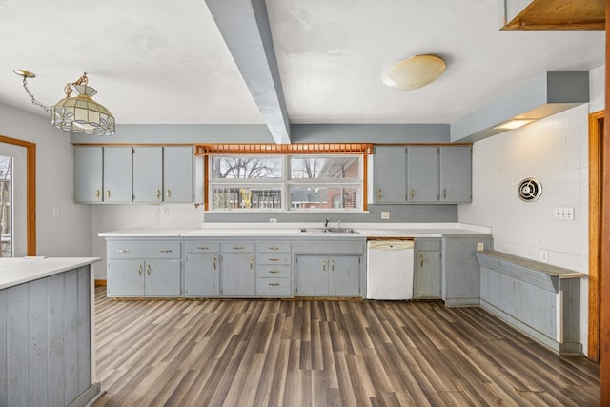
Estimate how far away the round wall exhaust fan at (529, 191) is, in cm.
279.9
